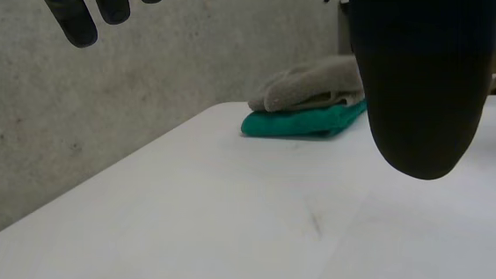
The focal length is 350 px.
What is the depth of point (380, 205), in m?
0.401
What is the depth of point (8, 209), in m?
0.619
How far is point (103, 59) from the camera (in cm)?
75.1
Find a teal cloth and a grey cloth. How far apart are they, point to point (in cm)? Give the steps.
Teal cloth: at (327, 122), depth ≈ 56.9 cm
Grey cloth: at (324, 83), depth ≈ 61.1 cm
Offset in the image plane ≈ 7.0 cm
Depth offset = 61.1 - 56.9 = 4.2 cm
Total distance = sqrt(offset in the image plane^2 + depth offset^2) = sqrt(7.0^2 + 4.2^2) = 8.2 cm
